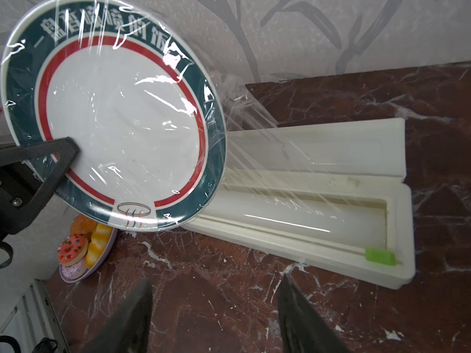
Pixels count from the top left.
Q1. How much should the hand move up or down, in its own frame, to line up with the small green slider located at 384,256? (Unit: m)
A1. Move the gripper 0.077 metres down.

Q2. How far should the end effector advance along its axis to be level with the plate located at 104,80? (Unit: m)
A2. 0.102 metres forward.

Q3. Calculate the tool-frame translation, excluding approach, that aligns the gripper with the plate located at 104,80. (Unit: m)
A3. Go 0.082 metres left and 0.071 metres up.

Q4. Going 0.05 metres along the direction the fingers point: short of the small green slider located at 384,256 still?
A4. yes

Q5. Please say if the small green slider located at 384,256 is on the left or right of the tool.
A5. right

